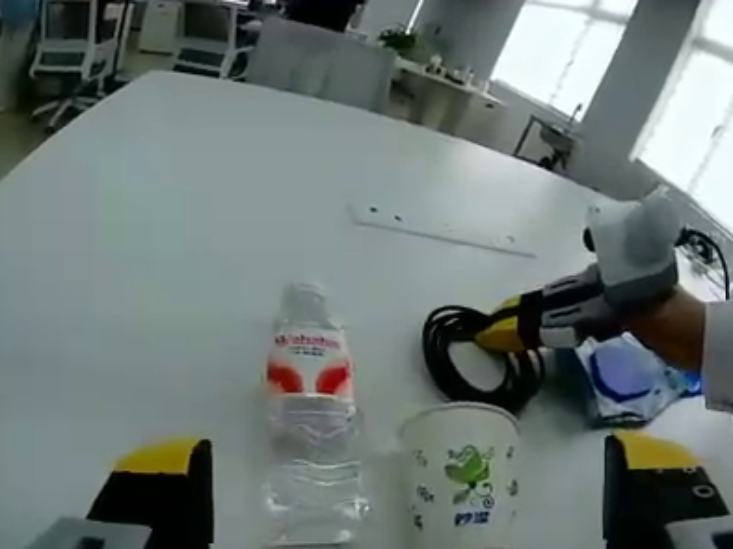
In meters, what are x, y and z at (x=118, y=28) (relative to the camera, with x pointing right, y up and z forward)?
(-2.157, 2.010, 2.306)

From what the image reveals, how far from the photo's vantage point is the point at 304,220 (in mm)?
429

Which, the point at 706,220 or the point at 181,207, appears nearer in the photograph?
the point at 181,207

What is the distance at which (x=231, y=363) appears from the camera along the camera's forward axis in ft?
0.826

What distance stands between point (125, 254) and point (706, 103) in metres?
3.087

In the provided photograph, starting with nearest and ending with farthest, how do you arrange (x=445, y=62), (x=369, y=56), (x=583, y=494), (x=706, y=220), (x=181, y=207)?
(x=583, y=494), (x=181, y=207), (x=369, y=56), (x=706, y=220), (x=445, y=62)

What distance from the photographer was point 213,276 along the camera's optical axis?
31.2cm

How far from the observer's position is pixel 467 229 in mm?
550

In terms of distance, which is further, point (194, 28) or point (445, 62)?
point (445, 62)

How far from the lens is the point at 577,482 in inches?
9.52

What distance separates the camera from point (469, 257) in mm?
482

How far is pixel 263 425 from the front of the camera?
0.731 ft

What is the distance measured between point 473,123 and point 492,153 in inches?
98.23

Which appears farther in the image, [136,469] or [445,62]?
[445,62]

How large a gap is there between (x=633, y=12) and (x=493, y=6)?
7.987ft

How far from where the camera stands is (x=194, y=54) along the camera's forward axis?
225.5 cm

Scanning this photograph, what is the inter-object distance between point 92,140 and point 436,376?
1.742ft

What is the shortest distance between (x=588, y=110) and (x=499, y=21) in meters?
2.239

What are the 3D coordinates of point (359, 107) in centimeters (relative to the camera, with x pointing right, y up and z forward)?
(-2.9, 51.5, 113.5)

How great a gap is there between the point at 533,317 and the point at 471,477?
0.181 m

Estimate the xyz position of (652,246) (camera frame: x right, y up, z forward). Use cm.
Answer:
(20.2, 2.0, 22.4)

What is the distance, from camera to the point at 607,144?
255.8 cm

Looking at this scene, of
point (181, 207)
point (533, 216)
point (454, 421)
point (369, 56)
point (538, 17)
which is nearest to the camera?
point (454, 421)
